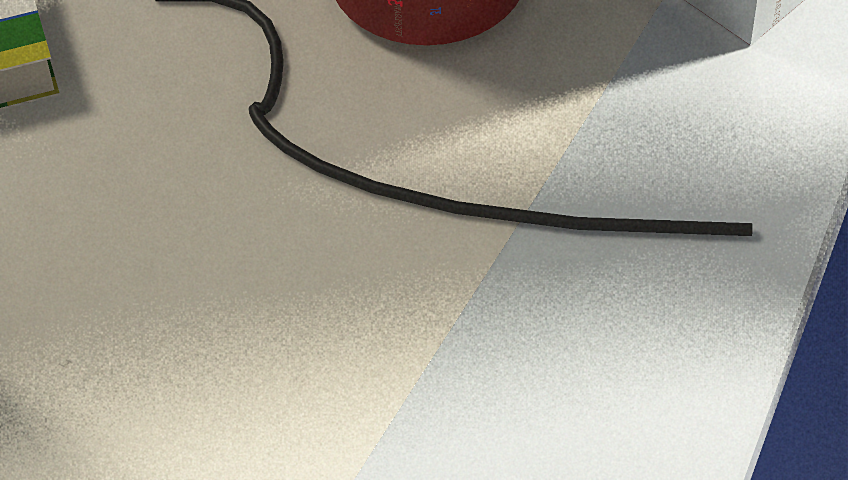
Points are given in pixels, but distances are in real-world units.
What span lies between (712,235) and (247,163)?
163 millimetres

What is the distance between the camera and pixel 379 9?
2.589 ft

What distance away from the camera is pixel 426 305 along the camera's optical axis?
73.9cm

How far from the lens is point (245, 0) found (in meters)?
0.81

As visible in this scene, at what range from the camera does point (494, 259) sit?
750 mm

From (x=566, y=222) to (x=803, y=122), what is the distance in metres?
0.10

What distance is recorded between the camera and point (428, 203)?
760 mm

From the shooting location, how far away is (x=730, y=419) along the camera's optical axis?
0.71 m

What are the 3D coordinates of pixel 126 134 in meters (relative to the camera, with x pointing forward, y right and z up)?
(0.785, -0.105, 0.037)

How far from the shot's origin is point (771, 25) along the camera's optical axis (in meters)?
0.81

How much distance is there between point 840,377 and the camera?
145.9 centimetres

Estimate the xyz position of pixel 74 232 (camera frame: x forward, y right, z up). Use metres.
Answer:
(0.760, -0.120, 0.003)

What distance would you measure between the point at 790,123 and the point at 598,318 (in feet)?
0.35

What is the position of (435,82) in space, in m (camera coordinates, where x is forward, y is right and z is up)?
(0.796, 0.004, 0.056)

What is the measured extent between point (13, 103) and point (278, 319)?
136mm

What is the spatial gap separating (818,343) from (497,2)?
73.6cm

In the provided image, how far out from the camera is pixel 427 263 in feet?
2.46

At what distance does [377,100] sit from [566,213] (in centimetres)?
8.3
